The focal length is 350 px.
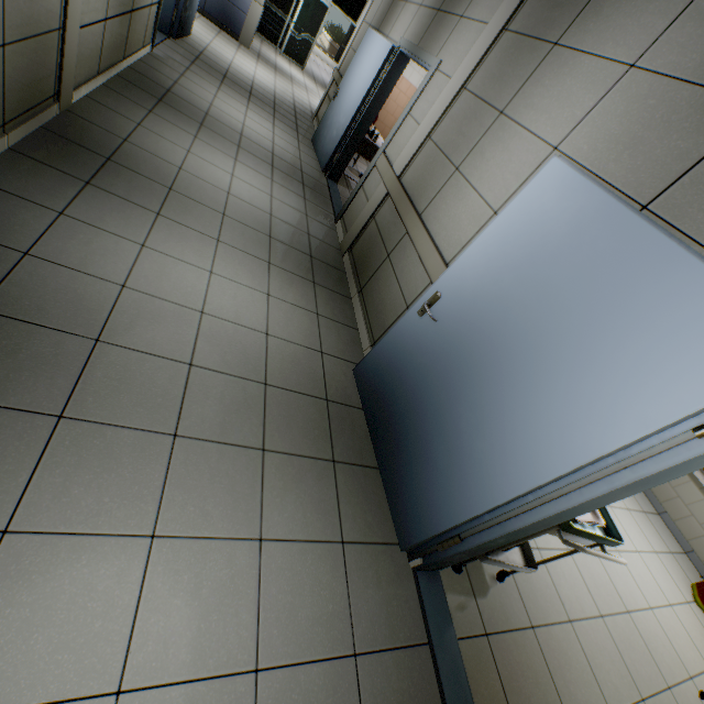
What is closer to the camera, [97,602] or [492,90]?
[97,602]

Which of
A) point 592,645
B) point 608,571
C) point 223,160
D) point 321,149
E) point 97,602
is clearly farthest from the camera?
point 321,149

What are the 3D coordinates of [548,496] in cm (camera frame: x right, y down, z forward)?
(92, 68, 164)

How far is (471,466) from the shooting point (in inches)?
75.7

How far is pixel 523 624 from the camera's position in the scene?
241cm

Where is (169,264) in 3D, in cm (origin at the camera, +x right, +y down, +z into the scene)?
(-138, -66, 267)

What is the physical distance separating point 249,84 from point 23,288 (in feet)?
24.5

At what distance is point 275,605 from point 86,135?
3.94 metres

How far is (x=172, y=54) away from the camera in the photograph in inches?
226

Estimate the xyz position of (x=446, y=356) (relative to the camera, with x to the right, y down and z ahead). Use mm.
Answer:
(600, 32, 2244)

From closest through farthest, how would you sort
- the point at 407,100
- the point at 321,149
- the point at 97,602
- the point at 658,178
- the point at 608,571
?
the point at 97,602
the point at 658,178
the point at 608,571
the point at 321,149
the point at 407,100

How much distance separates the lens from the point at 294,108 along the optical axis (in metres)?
8.18

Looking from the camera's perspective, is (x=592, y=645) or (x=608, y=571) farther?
(x=608, y=571)

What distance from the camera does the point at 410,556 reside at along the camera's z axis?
2205 mm

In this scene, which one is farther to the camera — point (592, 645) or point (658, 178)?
point (592, 645)

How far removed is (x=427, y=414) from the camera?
2.26 metres

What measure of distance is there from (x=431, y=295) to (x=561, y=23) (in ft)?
7.07

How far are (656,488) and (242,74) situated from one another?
35.0 feet

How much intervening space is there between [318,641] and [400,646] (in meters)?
0.50

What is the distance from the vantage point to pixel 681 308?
135 centimetres

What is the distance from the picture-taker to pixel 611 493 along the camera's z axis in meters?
1.49

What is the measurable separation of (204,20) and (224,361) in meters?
10.7

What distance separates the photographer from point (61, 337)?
6.15ft
